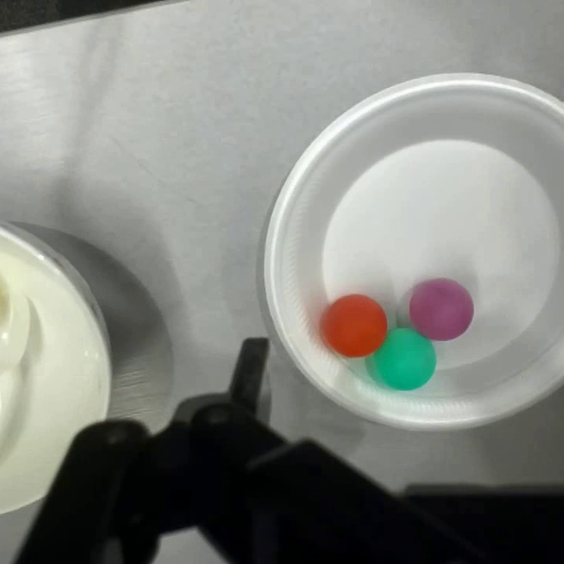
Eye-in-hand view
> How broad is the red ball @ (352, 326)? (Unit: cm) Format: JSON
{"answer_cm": 4.1}
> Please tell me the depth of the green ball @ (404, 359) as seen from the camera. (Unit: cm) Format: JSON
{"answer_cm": 34.6}
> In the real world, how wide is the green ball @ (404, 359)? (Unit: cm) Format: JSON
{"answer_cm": 3.5}
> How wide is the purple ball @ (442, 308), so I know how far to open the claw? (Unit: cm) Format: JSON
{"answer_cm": 3.8}
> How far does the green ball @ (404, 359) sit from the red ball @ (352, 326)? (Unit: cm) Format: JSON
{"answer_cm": 3.8}
